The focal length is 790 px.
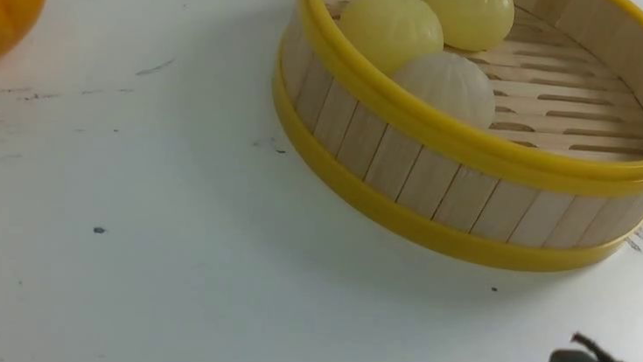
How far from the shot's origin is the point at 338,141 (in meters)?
0.368

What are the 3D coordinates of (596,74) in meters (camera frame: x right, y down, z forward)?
(0.164, -0.063, 0.477)

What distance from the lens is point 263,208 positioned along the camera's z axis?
358 millimetres

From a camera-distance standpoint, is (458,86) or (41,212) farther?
(458,86)

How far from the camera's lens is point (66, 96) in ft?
1.227

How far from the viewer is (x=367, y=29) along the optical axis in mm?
394

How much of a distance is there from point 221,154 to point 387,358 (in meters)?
0.128

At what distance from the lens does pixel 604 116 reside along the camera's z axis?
443mm

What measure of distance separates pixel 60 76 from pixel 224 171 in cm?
9.4

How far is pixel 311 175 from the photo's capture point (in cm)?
38.4

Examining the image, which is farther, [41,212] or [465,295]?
[465,295]

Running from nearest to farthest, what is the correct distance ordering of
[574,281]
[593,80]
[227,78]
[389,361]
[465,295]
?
1. [389,361]
2. [465,295]
3. [574,281]
4. [227,78]
5. [593,80]

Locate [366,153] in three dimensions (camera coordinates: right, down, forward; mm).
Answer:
(20, -12, 359)

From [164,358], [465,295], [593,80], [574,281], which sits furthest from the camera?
[593,80]

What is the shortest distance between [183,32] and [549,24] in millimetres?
231

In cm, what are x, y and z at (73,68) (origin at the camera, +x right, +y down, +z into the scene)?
(-12.2, -5.5, 39.0)

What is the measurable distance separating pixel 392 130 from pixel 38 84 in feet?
0.551

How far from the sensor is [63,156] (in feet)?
1.133

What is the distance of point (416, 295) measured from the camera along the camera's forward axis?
34.6cm

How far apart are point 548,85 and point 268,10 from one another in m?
0.171

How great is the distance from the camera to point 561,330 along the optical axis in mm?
355

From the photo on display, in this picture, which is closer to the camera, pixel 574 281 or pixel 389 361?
pixel 389 361

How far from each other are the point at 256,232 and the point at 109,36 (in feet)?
0.482
